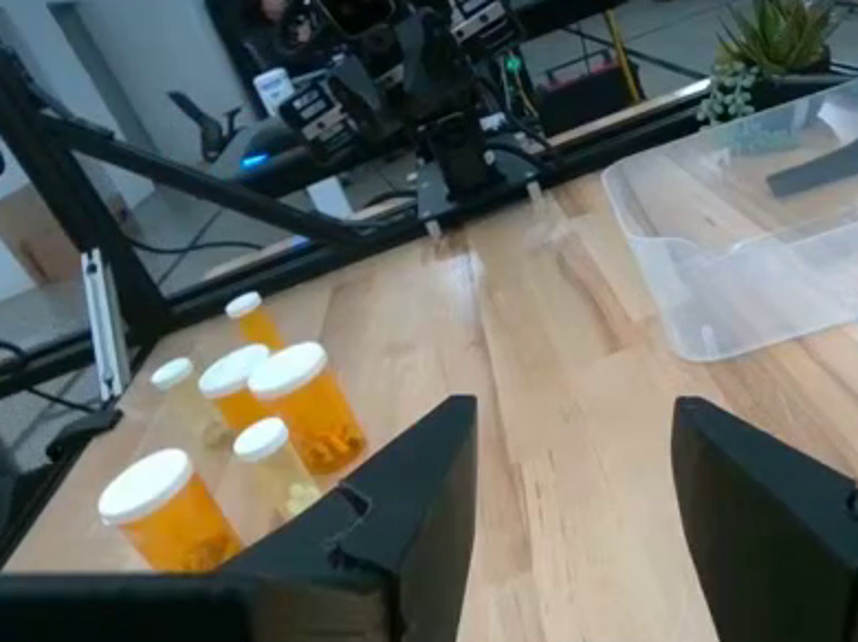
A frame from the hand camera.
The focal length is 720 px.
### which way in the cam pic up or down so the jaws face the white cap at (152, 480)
Down.

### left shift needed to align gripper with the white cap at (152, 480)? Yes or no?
Yes.

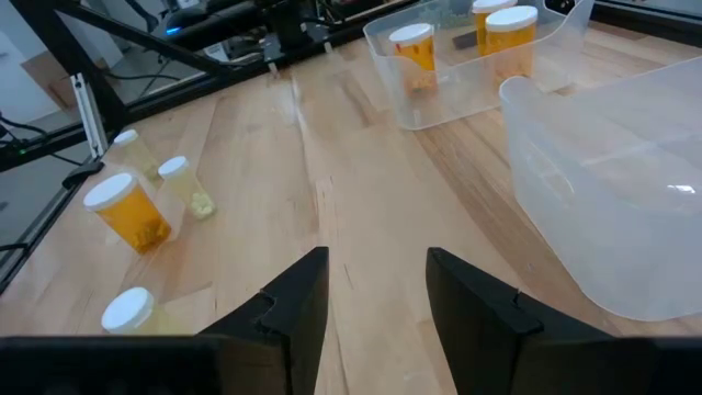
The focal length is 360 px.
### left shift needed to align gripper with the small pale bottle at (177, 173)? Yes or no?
Yes.

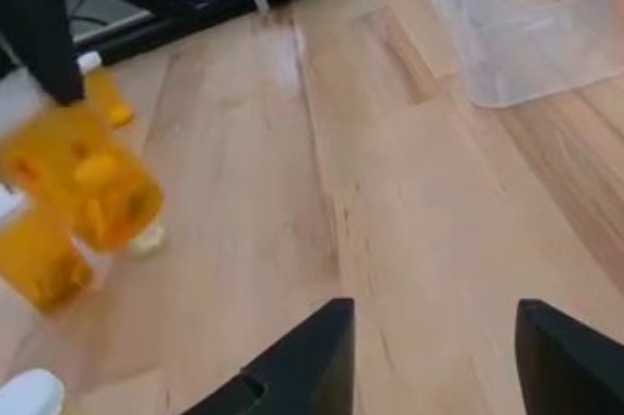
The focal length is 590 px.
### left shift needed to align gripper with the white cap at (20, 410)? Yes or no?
Yes.

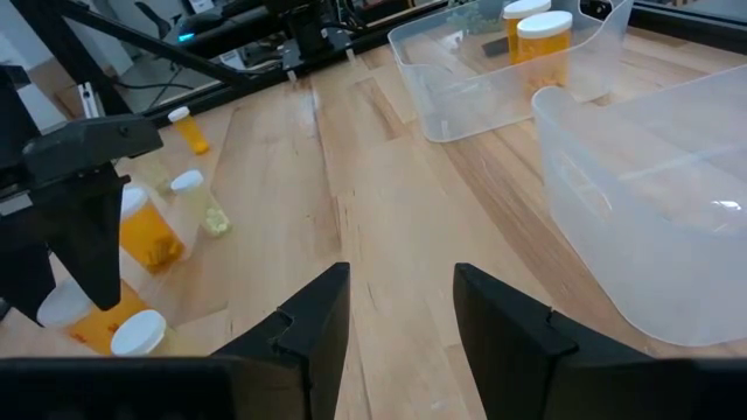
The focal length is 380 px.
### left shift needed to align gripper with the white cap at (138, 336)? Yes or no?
Yes.

